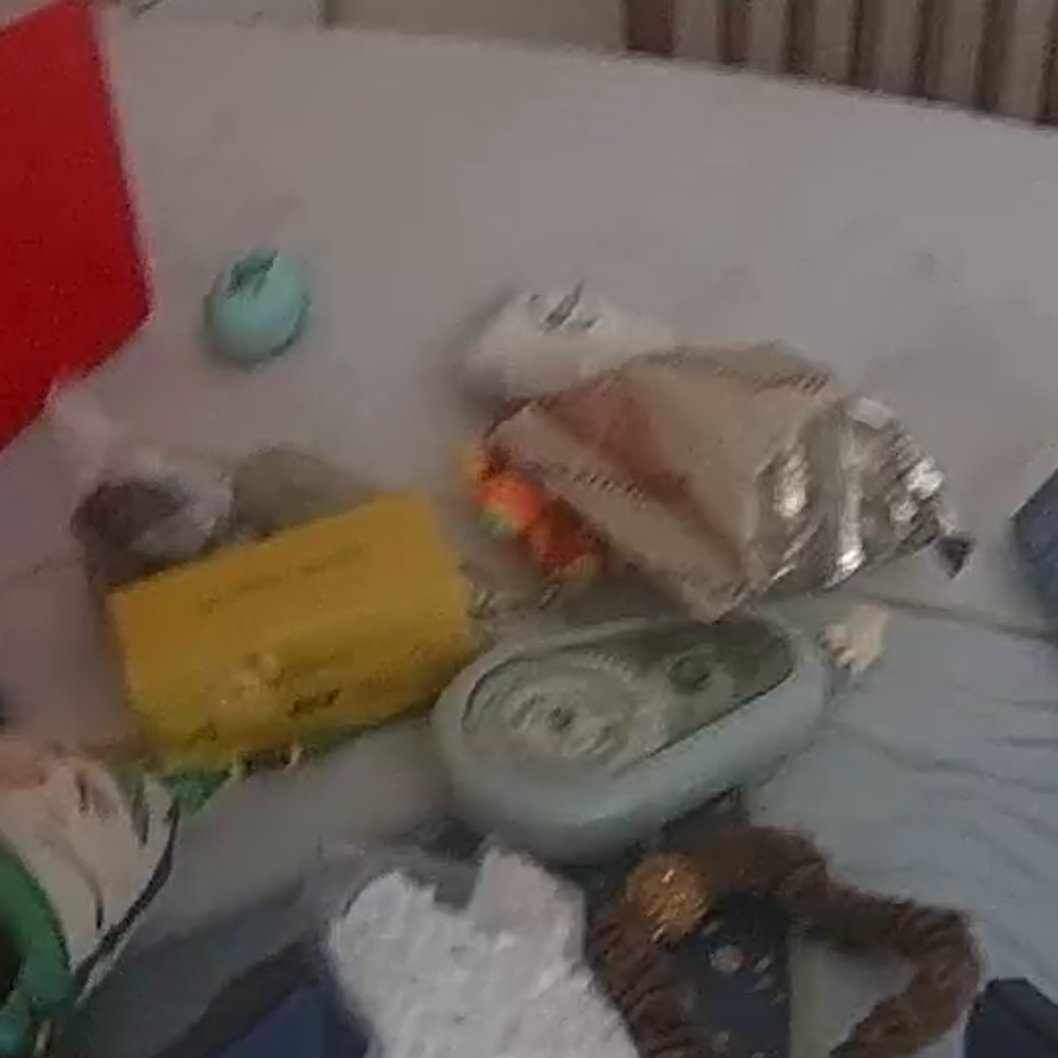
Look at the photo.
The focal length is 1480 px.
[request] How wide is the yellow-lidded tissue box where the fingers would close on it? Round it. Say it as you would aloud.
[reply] four centimetres
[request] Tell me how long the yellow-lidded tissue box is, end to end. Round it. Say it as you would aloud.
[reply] seven centimetres
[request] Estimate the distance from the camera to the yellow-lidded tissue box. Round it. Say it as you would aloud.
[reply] twenty-eight centimetres
